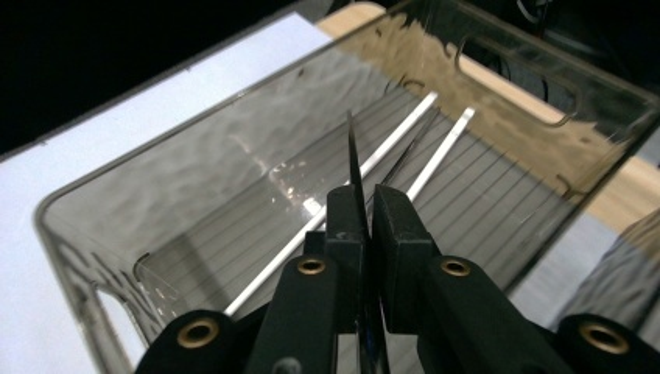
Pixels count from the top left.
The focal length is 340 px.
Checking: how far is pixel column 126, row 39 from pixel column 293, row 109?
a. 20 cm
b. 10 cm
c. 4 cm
a
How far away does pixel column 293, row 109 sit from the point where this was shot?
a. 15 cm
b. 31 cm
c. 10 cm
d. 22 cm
d
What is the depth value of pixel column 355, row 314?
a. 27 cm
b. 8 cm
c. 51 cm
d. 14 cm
b
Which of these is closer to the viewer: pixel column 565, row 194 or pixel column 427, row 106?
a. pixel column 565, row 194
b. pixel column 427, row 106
a
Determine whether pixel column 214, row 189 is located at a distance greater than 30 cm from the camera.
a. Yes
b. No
b
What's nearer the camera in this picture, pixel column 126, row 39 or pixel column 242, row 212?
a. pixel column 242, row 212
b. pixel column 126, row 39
a
